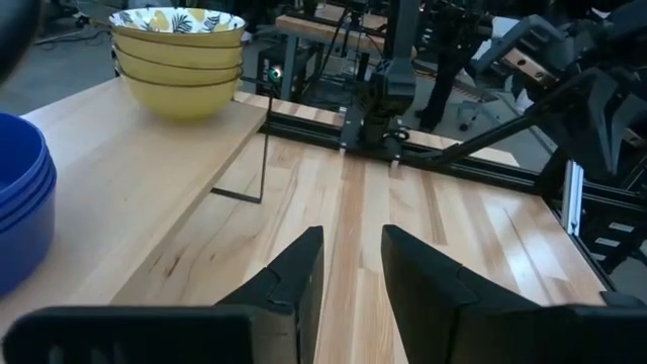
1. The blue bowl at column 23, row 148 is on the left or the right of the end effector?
Left.
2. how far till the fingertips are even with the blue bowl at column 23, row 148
112 mm.
